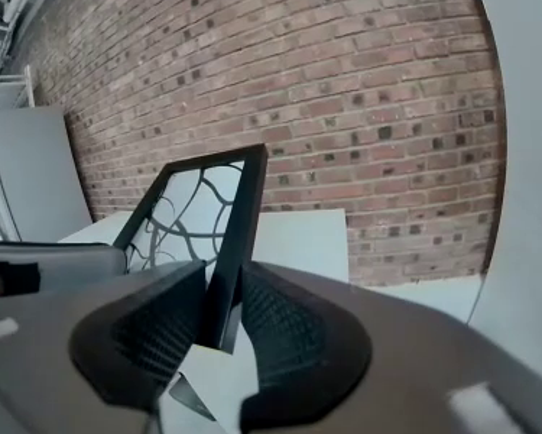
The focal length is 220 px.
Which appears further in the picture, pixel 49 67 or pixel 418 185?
pixel 49 67

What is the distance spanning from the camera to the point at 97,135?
945 millimetres

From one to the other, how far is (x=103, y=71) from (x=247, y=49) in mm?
837

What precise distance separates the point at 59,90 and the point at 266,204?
1.60 m

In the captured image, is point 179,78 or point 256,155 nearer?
point 256,155

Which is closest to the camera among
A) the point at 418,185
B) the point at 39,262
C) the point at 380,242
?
the point at 39,262

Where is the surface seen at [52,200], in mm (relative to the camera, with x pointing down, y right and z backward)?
(-12, -1264, -909)

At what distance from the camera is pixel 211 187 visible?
0.500 ft

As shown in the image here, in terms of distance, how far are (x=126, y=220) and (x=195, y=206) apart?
3.476 feet

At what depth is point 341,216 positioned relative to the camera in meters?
0.71

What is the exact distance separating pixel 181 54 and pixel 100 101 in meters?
0.62

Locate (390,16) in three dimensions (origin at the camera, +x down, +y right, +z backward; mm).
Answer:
(-557, 404, -461)

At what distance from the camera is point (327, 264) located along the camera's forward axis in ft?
1.72

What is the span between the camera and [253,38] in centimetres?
57.2

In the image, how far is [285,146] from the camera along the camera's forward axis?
2.404ft

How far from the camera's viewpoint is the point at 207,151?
81.4cm

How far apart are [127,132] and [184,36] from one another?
0.56m

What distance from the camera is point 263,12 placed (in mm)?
521

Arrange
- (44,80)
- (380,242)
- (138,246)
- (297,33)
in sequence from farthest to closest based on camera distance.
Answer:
(44,80), (380,242), (297,33), (138,246)

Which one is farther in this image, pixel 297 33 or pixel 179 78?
pixel 179 78

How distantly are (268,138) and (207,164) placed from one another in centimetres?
61.1

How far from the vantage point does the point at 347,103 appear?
2.037 ft

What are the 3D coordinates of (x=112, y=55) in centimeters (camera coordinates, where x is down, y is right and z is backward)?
(-77.2, -77.7, -69.5)
